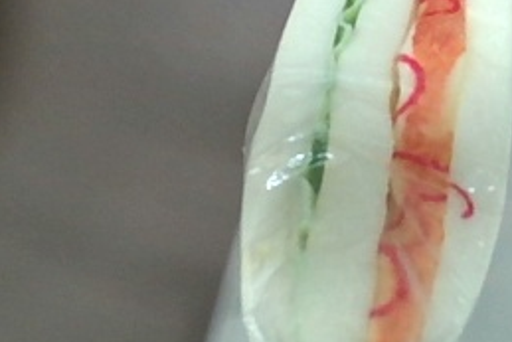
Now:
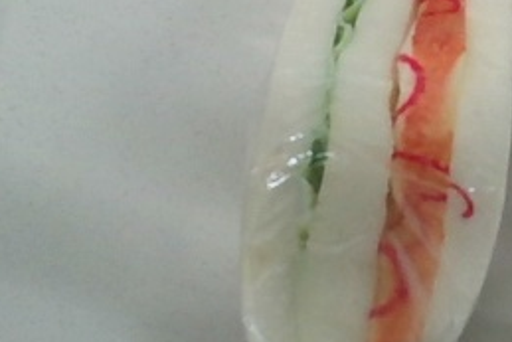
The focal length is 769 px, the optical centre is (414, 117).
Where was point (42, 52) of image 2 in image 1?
hidden
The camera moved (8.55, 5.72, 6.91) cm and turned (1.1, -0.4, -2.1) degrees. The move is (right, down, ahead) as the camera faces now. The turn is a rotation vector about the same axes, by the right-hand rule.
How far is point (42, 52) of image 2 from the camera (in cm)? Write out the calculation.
Same point in image 1: hidden, so can't triangulate
Estimated depth ~ 21.9 cm
